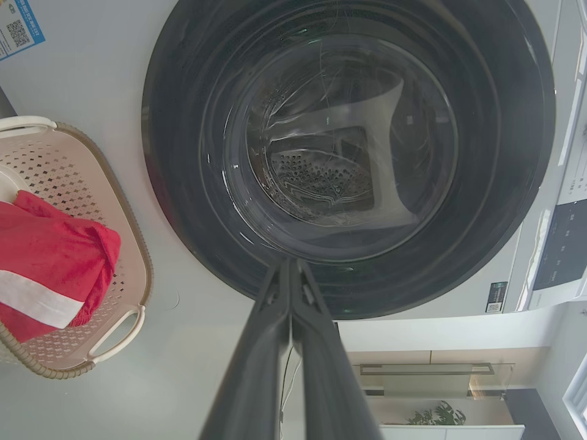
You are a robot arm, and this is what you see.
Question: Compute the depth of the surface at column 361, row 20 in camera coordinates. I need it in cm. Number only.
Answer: 29.8

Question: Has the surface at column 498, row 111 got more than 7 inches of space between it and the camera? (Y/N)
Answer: Y

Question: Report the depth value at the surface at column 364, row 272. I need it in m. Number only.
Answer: 0.423

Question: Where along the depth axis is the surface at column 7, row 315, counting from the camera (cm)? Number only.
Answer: 28.4

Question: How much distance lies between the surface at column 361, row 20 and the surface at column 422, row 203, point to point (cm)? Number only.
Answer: 22.3

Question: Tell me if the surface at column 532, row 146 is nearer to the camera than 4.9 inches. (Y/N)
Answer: N

